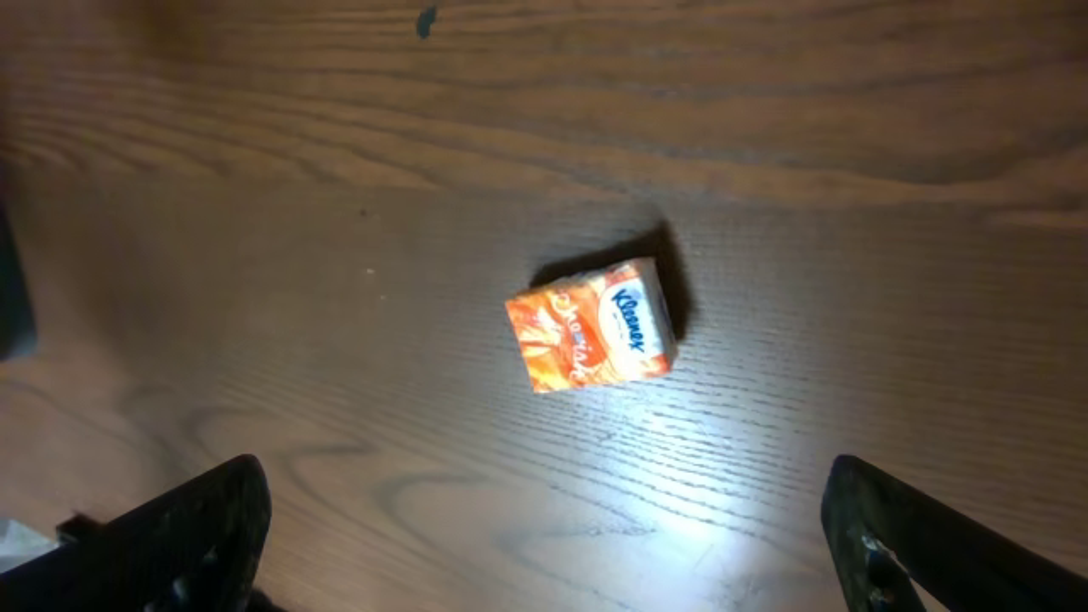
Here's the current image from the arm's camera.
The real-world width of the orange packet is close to 2.0 inches.
